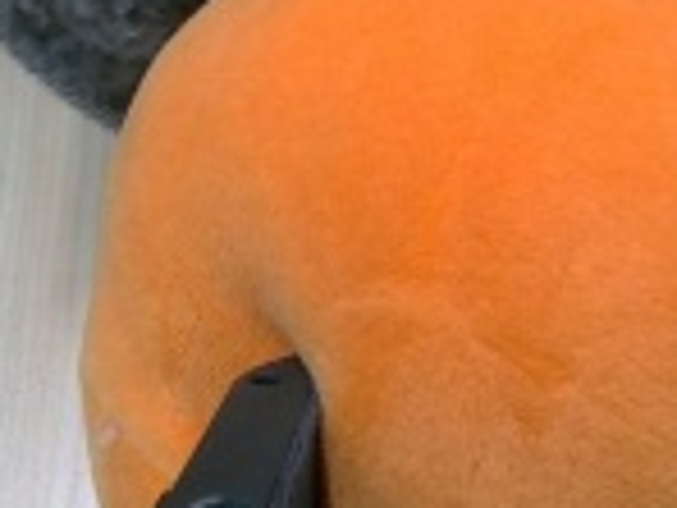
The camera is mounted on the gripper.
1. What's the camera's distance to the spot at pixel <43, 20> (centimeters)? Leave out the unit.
17.3
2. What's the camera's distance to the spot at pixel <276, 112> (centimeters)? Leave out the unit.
9.5
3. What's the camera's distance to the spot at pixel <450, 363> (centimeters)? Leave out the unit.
8.1
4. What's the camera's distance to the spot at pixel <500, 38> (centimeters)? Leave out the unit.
8.8
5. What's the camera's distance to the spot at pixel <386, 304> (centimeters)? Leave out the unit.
8.5
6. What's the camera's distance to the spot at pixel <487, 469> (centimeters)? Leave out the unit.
7.8
